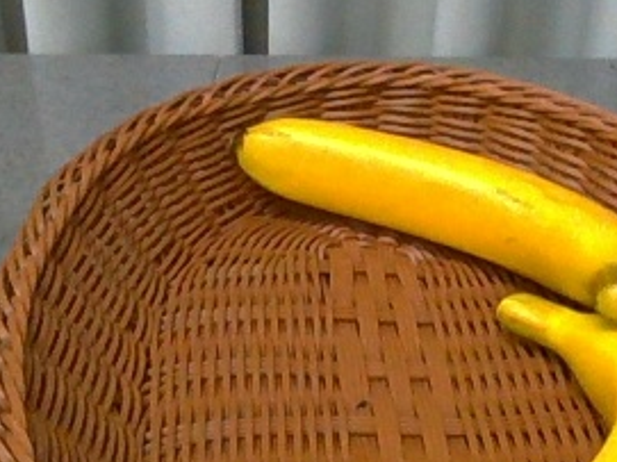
What distance separates point x=71, y=331 from the camera? Give it in centimeters. Just the number.
30.1
Work out how far point x=7, y=378 is from the camera's viewpoint. Give it in centimeters. Just the number.
24.6
Depth-wise, point x=442, y=96 or point x=126, y=442: which comes first?
point x=126, y=442
Is it point x=315, y=367 or point x=520, y=21 that's closer to the camera?
point x=315, y=367
